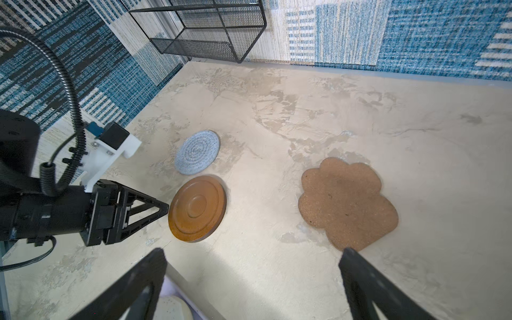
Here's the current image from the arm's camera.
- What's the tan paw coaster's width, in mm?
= 114
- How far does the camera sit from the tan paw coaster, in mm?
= 248
